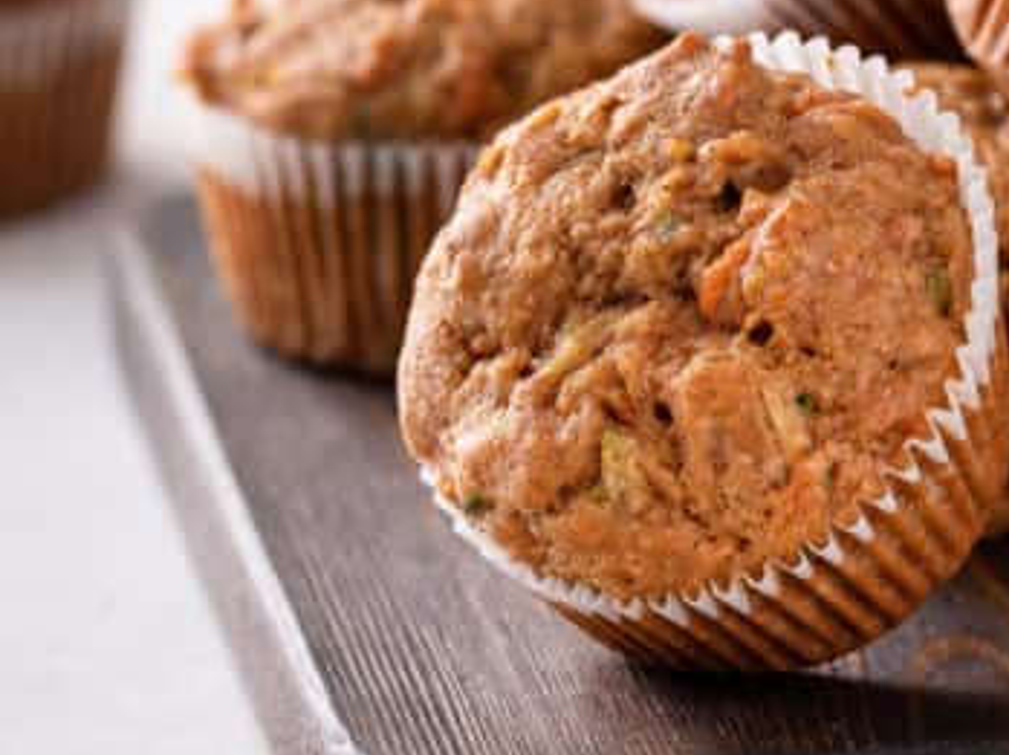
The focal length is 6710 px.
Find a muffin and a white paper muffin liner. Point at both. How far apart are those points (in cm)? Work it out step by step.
Muffin: at (718, 351), depth ≈ 78.1 cm
White paper muffin liner: at (912, 496), depth ≈ 78.9 cm
Difference across the image ≈ 2.8 cm
Depth difference = 78.9 - 78.1 = 0.8 cm
Distance = sqrt(difference across the image^2 + depth difference^2) = sqrt(2.8^2 + 0.8^2) = 2.9 cm
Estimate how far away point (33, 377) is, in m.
0.954
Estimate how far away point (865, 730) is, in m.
0.791
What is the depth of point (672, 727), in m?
0.792
